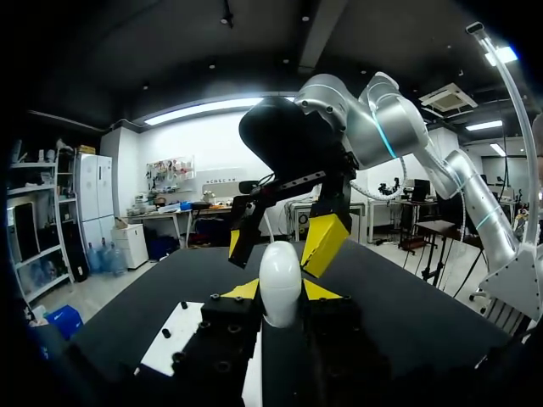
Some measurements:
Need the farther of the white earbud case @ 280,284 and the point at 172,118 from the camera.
The point at 172,118.
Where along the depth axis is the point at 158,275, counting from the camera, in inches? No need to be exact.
About 15in.
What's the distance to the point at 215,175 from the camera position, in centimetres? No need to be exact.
About 293cm.
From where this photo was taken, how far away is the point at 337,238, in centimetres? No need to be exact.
About 11cm.
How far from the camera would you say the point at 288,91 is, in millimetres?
About 2480mm.
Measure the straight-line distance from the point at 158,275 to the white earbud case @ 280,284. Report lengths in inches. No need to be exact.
About 18in.
